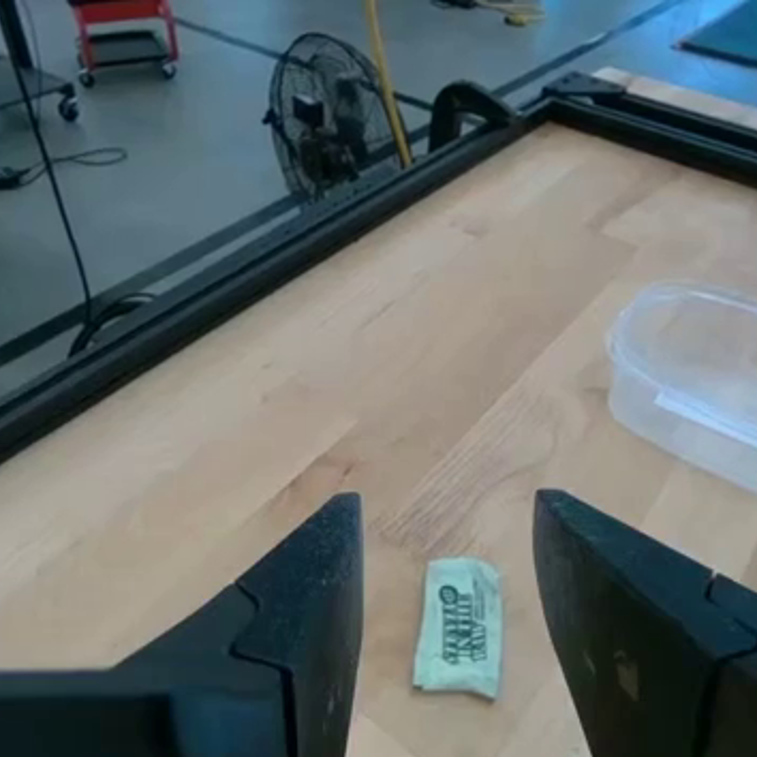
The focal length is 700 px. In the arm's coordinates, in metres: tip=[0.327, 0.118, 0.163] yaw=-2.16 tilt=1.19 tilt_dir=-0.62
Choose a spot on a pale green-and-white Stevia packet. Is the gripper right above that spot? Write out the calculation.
Pale green-and-white Stevia packet: pixel (456, 666)
Going straight down, the gripper lands: below the image
Gap right in the image ≈ 0.032 m
Gap up in the image ≈ 0.060 m
Image right, in the arm's axes = (cos(yaw), sin(yaw)) = (cos(-2.16), sin(-2.16)) = (-0.556, -0.831)
Image up, in the arm's axes = (-sin(yaw), cos(yaw)) = (0.831, -0.556)
Move = gap right · image right + gap up · image up = 0.032 · (-0.556, -0.831) + 0.060 · (0.831, -0.556) = (0.032, -0.060) m
Goal = tip + move = (0.327, 0.118) + (0.032, -0.060) = (0.359, 0.058) m
Length of the move = √(0.032² + (-0.060)²) = 0.068 m
Lined up (within 0.02 m)? 0.068 ≥ 0.02, so no
